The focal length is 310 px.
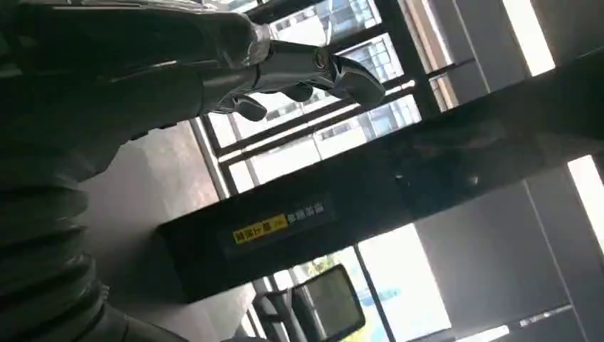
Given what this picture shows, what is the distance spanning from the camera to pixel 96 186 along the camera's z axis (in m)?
0.425
